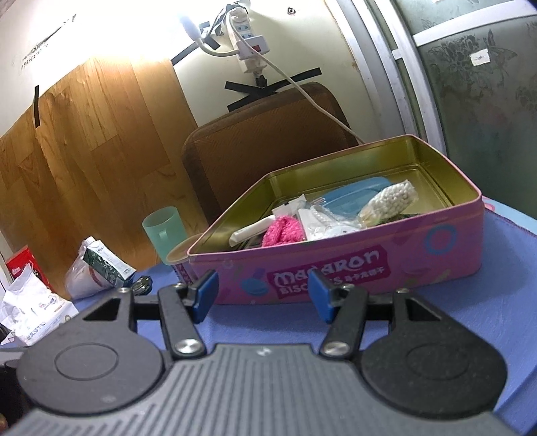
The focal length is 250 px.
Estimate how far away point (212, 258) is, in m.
0.246
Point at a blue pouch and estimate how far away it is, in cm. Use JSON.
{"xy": [356, 194], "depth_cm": 33.2}
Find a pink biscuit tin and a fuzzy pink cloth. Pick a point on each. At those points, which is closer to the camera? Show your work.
Pink biscuit tin: at (336, 265), depth ≈ 19.7 cm
Fuzzy pink cloth: at (284, 230), depth ≈ 27.7 cm
Comparison: 19.7 < 27.7
Closer: pink biscuit tin
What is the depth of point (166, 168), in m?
0.534
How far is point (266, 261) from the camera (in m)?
0.220
